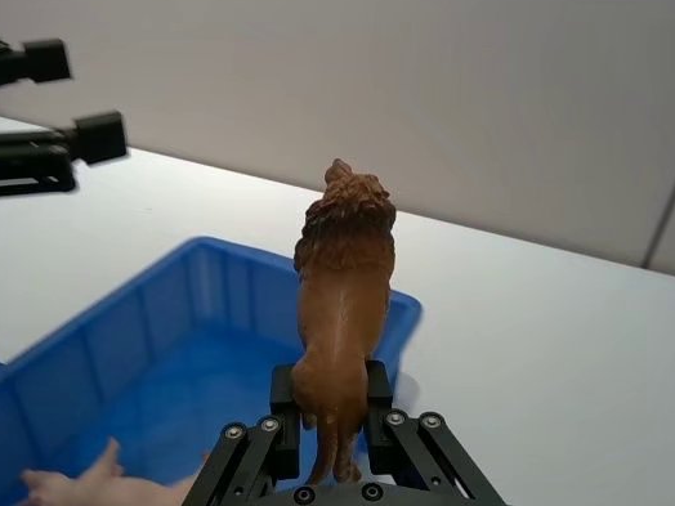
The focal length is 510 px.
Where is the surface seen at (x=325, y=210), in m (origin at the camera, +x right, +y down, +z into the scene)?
(-0.004, -0.013, 0.160)

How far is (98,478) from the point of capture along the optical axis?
0.800 ft

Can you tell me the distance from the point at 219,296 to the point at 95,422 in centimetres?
12.3

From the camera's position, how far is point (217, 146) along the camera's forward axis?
2.195 feet

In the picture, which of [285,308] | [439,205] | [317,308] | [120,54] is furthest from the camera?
[120,54]

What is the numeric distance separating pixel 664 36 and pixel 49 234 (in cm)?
58.8

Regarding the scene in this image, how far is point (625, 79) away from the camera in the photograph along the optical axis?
1.476ft

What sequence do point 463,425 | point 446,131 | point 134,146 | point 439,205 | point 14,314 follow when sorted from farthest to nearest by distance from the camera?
point 134,146 > point 439,205 > point 446,131 > point 14,314 > point 463,425

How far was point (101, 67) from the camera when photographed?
0.685m

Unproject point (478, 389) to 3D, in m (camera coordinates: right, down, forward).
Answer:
(0.098, 0.096, 0.360)

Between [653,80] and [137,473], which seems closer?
[137,473]

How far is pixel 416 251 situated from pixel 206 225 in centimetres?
22.1

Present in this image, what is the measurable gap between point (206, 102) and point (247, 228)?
0.211 m

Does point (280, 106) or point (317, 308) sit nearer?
point (317, 308)

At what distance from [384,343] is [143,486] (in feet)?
0.473

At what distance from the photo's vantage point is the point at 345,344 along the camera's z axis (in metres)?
0.149

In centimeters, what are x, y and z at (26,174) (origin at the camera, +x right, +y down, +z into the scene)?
(-11.5, -2.9, 18.1)

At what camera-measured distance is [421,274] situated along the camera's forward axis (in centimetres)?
47.9

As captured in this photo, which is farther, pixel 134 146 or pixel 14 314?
pixel 134 146

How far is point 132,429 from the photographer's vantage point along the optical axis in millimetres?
305

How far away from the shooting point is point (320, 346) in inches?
5.86

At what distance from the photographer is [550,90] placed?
0.478 metres

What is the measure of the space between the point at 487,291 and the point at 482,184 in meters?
0.138
